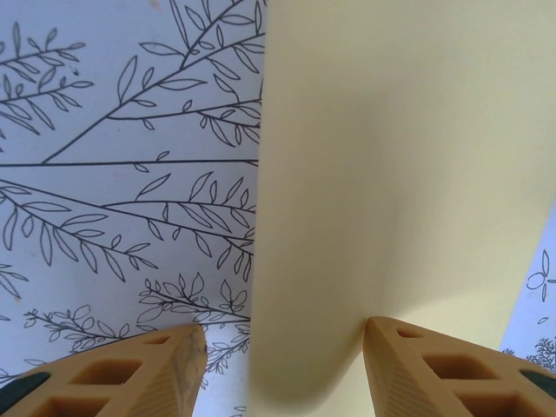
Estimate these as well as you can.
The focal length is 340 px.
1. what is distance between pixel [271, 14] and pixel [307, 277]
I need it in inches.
2.5 inches
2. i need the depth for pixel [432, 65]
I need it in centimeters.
7.8 centimeters
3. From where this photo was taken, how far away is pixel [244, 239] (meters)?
0.084 meters
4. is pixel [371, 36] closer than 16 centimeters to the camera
yes
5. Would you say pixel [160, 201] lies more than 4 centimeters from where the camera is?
yes
